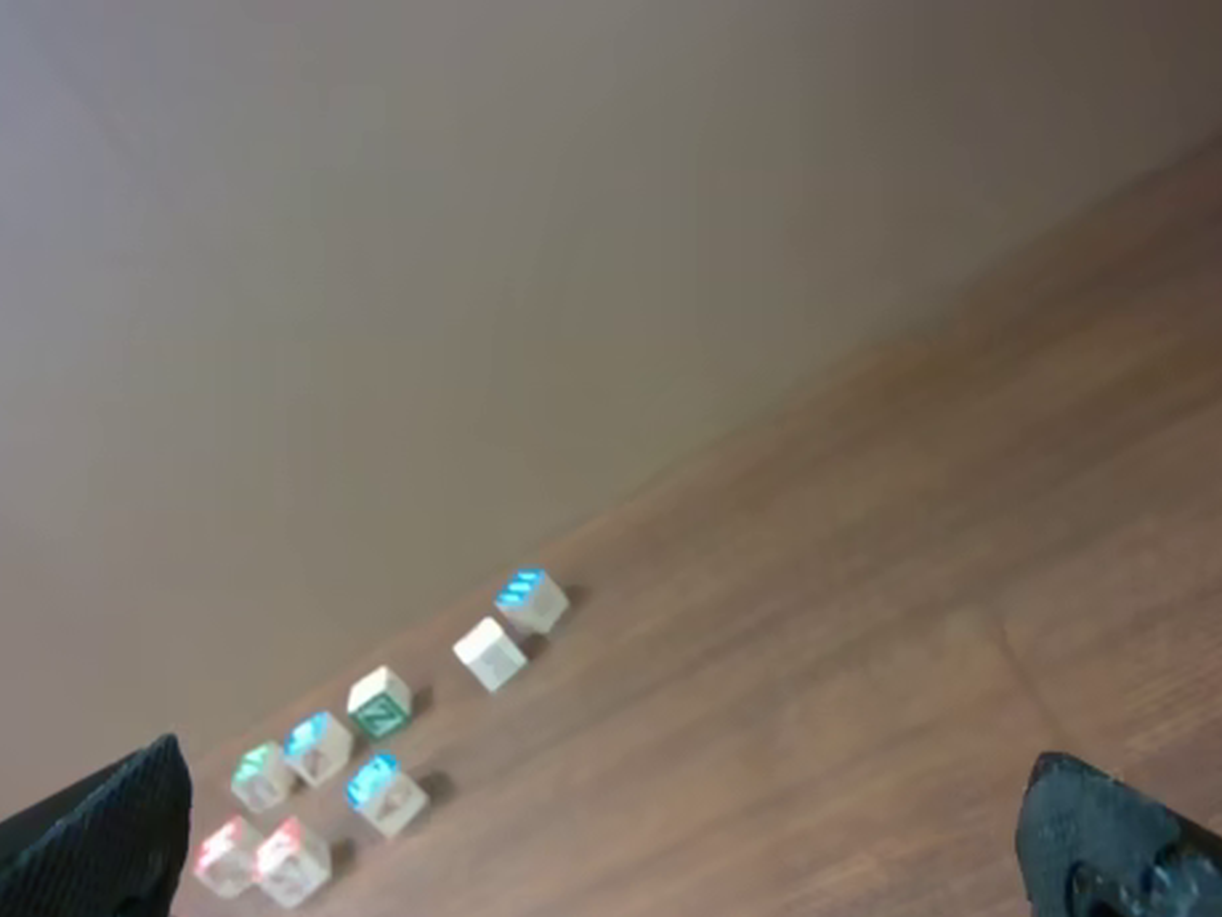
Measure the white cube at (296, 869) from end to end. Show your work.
Physical span ~ 4.0 cm
Endpoints: (266, 839), (317, 890)
Span in pixels = sqrt((317 - 266)**2 + (890 - 839)**2) = 72 px
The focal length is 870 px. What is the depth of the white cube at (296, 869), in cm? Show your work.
Depth = focal length * physical span / span in pixels = 870 * 4.0 / 72 = 48.3 cm
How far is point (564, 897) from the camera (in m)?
0.362
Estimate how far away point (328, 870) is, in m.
0.476
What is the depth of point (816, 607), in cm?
42.0
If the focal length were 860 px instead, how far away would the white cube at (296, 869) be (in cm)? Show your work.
Depth = focal length * physical span / span in pixels = 860 * 4.0 / 72 = 47.8 cm
